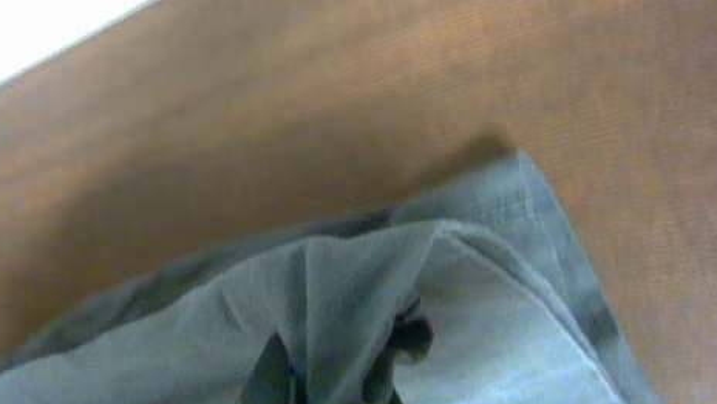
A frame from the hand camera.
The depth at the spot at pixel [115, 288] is 35.8 cm.
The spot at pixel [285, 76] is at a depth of 32.9 cm.
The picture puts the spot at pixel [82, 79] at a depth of 41.3 cm.
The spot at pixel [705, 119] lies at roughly 23.6 cm from the camera.
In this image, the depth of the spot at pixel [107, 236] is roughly 37.5 cm.
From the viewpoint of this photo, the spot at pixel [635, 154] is 24.5 cm away.
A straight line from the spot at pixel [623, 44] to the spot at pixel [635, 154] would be 5.6 cm long.
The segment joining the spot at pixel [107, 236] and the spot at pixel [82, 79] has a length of 14.6 cm.
